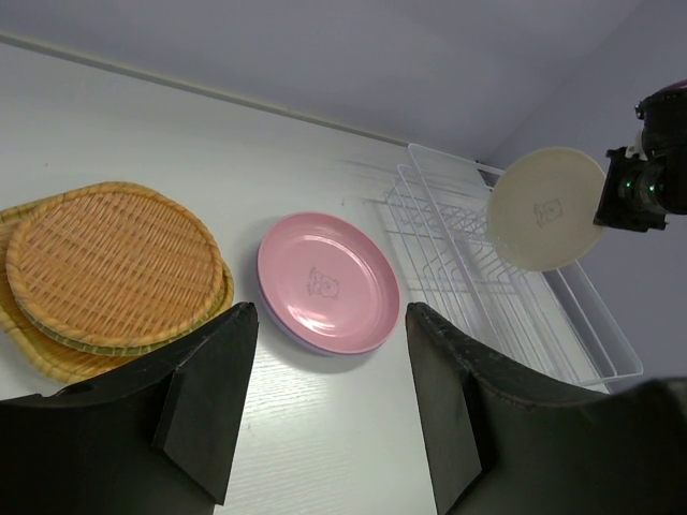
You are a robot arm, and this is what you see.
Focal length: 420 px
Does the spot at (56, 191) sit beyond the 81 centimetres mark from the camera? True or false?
False.
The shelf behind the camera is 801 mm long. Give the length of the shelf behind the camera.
The shelf behind the camera is 801 mm long.
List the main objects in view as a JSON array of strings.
["woven plates", "pink plate", "cream plate", "white wire rack", "black gripper jaws"]
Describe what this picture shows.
A white tabletop holds a stack of woven plates, a pink plate and a white wire rack, while a dark gripper at the right holds up a cream plate and another gripper's black jaws show in the foreground.
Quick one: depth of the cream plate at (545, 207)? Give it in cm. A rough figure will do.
63
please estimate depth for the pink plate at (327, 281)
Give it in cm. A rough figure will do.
55
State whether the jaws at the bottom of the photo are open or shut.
The jaws are open, with a gap between them.
